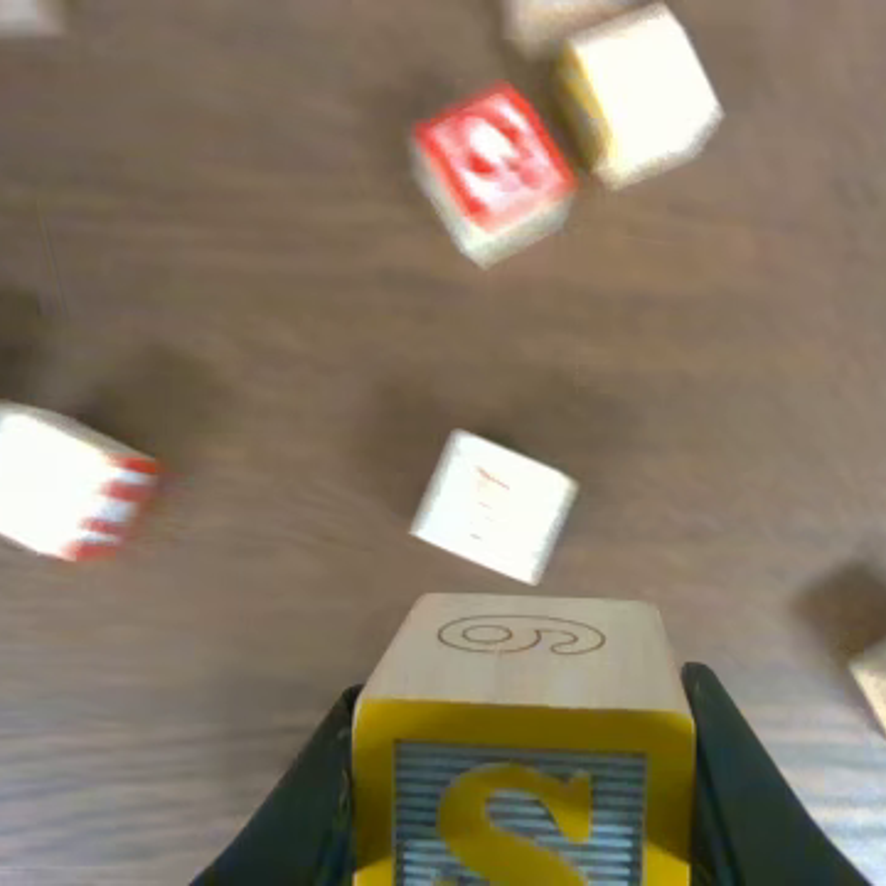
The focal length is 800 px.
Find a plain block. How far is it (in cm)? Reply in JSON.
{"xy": [490, 503], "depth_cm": 21.0}
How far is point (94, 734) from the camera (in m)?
0.23
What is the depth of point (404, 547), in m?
0.24
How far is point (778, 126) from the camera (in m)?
0.26
